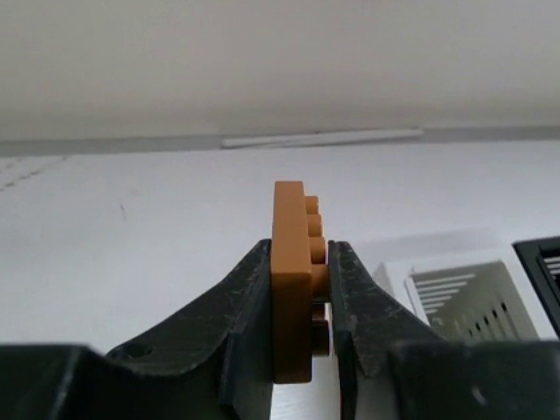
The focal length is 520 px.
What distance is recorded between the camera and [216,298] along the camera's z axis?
0.102 m

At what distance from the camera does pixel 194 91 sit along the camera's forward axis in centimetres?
49.8

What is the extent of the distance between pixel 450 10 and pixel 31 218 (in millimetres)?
412

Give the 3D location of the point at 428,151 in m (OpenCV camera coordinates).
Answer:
(0.171, -0.068, 0.588)

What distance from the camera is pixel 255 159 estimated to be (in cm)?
53.5

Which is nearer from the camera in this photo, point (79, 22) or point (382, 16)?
point (79, 22)

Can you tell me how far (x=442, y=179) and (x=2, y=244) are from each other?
42.8cm

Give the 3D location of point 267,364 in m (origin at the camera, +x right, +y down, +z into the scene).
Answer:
(-0.003, 0.033, 0.112)

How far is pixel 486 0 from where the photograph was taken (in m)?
0.460

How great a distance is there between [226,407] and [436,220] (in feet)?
1.621

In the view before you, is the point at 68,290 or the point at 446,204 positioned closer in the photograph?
the point at 68,290

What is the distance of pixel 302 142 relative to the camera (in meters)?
0.560

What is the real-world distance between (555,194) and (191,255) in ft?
1.388

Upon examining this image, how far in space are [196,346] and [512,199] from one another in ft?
1.850

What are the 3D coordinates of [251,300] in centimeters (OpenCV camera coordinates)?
(-0.5, 1.7, 9.9)

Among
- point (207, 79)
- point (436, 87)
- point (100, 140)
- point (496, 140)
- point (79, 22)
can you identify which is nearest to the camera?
point (79, 22)

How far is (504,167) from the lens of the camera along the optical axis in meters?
0.597

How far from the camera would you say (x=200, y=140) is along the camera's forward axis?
1.770 feet

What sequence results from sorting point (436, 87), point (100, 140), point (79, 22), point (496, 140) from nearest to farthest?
point (79, 22) → point (100, 140) → point (436, 87) → point (496, 140)

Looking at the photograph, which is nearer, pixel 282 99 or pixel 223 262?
pixel 223 262

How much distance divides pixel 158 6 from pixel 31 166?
7.52 inches

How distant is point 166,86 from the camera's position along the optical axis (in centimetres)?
48.6

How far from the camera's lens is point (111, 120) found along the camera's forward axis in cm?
51.1
